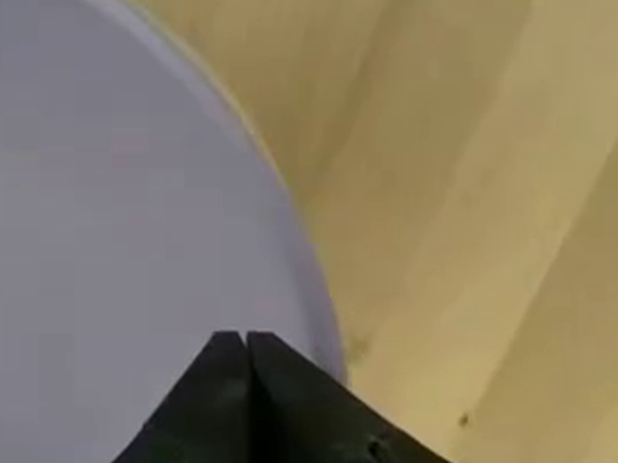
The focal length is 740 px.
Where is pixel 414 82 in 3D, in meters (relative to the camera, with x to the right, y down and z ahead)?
(0.036, -0.052, 0.268)

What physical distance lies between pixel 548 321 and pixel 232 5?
166 millimetres

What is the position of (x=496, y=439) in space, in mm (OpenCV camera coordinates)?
(71, 81, 301)

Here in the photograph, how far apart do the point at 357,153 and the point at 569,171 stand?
7.4cm

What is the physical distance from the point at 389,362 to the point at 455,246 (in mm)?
51

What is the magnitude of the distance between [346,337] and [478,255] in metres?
0.057

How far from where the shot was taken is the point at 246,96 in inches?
8.79

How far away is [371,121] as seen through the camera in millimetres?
270

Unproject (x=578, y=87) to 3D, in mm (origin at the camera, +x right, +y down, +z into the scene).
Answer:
(91, -50, 271)

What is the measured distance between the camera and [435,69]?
0.267m

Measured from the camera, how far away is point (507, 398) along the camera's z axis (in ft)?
0.975

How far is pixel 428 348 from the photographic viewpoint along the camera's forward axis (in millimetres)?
291

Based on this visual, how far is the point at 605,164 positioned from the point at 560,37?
1.88 inches

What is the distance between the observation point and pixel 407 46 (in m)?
0.265

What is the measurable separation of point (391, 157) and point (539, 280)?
0.235 ft

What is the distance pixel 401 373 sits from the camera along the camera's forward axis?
11.54 inches

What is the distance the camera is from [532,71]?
26.9 cm

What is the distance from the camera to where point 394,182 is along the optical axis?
0.275m
